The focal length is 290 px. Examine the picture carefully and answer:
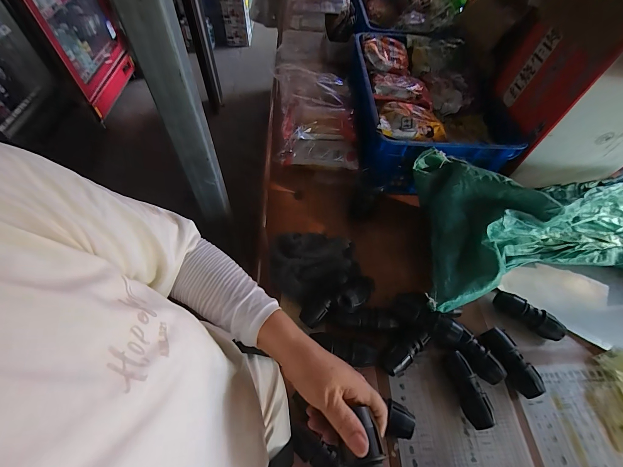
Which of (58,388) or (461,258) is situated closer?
(58,388)

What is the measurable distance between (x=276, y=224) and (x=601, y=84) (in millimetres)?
713

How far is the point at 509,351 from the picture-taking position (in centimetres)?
51.8

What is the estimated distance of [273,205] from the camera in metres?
0.775

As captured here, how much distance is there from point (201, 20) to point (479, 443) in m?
2.465

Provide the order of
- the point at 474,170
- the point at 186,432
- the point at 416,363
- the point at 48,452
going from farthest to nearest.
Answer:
1. the point at 474,170
2. the point at 416,363
3. the point at 186,432
4. the point at 48,452

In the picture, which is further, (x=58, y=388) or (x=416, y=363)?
(x=416, y=363)

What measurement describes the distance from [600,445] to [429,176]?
21.86 inches

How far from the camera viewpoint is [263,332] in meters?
0.327

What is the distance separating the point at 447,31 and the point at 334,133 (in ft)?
1.672

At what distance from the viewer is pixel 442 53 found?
86.0 cm

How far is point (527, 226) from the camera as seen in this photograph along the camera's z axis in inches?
23.03

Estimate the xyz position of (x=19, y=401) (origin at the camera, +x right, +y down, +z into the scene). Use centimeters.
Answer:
(-14.8, 8.5, 14.7)

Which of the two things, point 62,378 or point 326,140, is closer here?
point 62,378

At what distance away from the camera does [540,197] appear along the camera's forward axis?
54.7cm

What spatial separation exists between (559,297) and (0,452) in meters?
0.823

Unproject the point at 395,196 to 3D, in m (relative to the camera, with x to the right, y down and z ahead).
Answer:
(0.223, -0.099, 0.774)

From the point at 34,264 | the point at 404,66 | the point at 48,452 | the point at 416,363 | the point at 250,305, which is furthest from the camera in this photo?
the point at 404,66

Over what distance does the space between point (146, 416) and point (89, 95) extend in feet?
7.303

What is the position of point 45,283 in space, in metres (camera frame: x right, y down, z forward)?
(-0.160, 0.030, 0.174)

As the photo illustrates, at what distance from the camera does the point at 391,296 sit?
0.581 metres

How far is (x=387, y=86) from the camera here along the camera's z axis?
761mm

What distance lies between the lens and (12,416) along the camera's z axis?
5.66 inches
